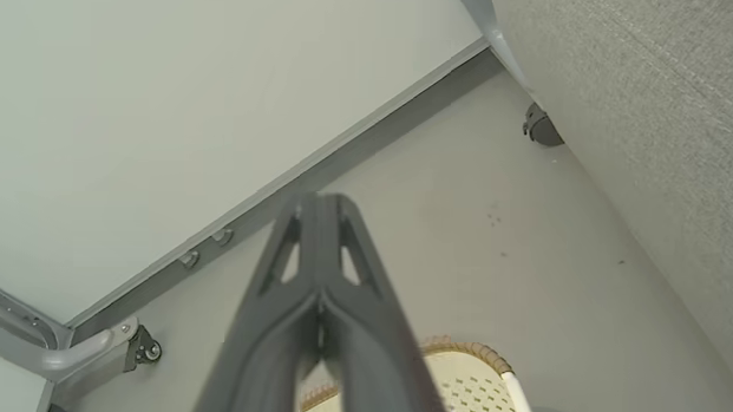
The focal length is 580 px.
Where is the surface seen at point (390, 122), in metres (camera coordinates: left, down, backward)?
(-0.037, -0.142, -0.982)

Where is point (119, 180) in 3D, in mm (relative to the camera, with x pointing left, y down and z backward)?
(397, -40, -889)

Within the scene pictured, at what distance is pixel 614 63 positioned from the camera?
1.061ft

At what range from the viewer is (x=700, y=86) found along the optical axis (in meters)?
0.268

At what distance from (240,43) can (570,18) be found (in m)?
0.528

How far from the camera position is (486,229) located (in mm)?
729

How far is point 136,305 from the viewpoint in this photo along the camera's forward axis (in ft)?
3.635

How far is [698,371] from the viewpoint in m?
0.514

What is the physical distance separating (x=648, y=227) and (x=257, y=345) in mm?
341

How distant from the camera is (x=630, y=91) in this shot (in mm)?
311

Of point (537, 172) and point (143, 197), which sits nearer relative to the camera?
point (537, 172)

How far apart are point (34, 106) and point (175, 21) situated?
0.251 meters

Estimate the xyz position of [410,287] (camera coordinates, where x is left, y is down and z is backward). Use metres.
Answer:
(-0.051, 0.101, -0.741)

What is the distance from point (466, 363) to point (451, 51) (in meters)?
0.505

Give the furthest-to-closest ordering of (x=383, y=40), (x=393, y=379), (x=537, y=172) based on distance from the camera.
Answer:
(x=383, y=40) → (x=537, y=172) → (x=393, y=379)

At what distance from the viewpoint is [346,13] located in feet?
2.568

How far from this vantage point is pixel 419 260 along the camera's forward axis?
0.761m

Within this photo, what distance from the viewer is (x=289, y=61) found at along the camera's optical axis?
31.99 inches

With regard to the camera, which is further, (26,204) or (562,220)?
(26,204)

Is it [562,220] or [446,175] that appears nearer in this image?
[562,220]

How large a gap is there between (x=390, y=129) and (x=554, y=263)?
15.98 inches

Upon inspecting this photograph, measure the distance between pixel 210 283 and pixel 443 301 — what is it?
1.589 feet

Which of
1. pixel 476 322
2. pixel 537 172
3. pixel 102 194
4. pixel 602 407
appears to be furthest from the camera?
pixel 102 194
